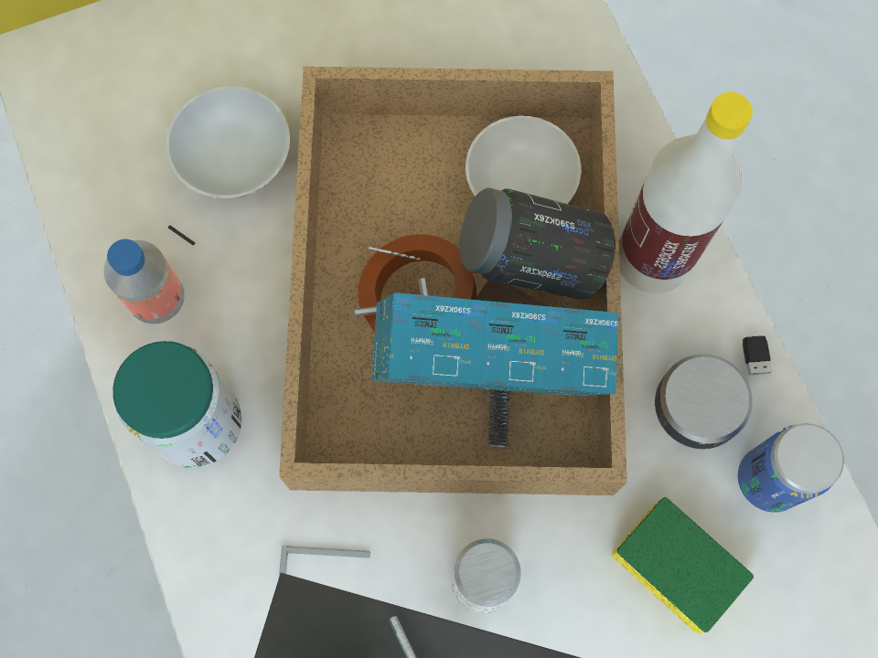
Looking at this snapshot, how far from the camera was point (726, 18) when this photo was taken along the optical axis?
1.906 metres

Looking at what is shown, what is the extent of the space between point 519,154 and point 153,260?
37.9 cm

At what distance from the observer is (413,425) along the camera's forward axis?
1038mm

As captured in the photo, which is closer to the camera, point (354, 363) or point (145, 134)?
point (354, 363)

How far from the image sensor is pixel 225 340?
1.065m

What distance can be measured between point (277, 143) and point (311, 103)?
74mm

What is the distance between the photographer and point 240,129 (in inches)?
44.36

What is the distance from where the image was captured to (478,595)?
86.5 centimetres

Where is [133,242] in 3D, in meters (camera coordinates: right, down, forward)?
(-0.269, -0.076, 0.972)

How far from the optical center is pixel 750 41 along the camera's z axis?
6.212ft

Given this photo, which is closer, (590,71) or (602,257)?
(602,257)

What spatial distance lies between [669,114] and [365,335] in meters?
0.983

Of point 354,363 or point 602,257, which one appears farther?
point 354,363

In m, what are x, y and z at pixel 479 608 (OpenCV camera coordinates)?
(0.033, 0.228, 0.898)

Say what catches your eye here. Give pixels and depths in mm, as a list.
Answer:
- bowl (228, 142): 1123 mm
- sponge (682, 566): 965 mm

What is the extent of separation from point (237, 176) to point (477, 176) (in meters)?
0.242

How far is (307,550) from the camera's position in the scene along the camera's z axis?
1.001 m

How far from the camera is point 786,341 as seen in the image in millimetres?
1736
